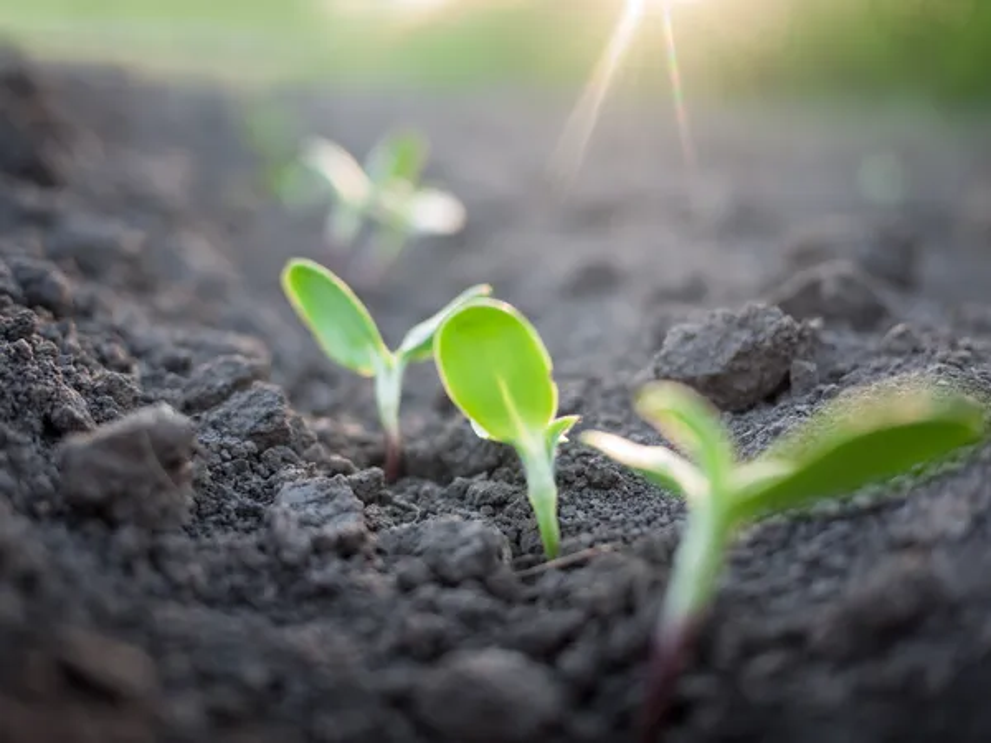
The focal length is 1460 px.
### Give me the range from the camera to the pale green stem seen at 696,563. (Unit: centimeters)
~22.2cm.

### How long is the narrow green leaf seen at 861,446 in actual size, in centimeters?
~3.8cm.

### Need depth of the narrow green leaf seen at 861,446 from the camera. (Unit: centimeters)
~22.1cm.

